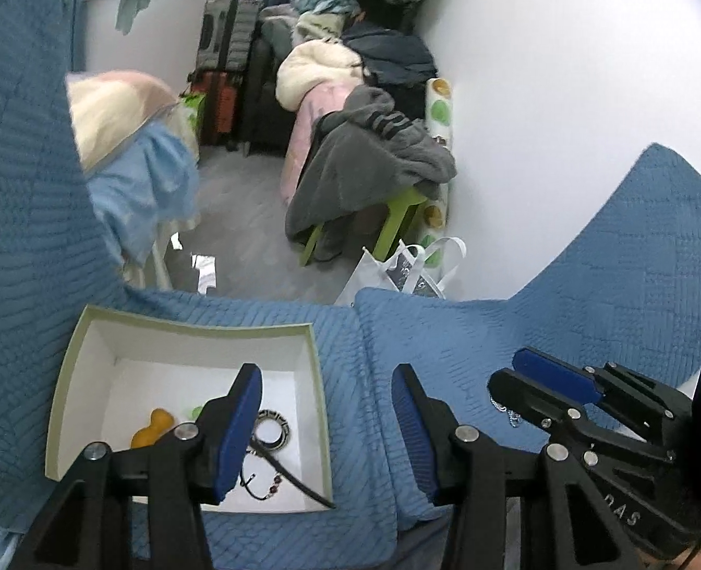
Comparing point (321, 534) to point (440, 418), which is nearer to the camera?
point (440, 418)

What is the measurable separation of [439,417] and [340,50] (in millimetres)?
1272

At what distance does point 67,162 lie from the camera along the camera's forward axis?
19.9cm

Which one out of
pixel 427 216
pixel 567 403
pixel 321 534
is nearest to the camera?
pixel 567 403

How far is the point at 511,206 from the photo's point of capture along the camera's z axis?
2.507 ft

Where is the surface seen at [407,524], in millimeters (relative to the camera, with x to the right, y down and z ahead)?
(77, 298, 315)

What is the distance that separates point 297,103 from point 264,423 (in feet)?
3.847

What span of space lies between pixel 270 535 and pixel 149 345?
9.50 inches

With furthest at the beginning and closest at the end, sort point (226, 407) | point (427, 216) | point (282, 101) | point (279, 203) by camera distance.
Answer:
point (279, 203), point (282, 101), point (427, 216), point (226, 407)

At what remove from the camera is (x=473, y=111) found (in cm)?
89.0

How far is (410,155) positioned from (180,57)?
1806 millimetres

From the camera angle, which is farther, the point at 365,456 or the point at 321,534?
the point at 365,456

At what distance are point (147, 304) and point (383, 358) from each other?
338 millimetres

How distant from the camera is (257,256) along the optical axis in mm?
1079

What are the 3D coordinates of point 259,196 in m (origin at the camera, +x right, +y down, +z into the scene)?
(-0.389, -0.386, 1.312)

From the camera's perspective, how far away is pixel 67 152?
195 millimetres

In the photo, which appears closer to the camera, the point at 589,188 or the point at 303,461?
the point at 303,461

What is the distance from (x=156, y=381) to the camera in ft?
1.038

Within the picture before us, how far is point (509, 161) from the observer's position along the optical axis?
30.05 inches

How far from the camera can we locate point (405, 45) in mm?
988

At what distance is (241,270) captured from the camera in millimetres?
1013

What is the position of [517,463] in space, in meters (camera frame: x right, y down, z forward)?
(0.047, 0.048, 0.070)

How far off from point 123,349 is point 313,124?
0.866 meters
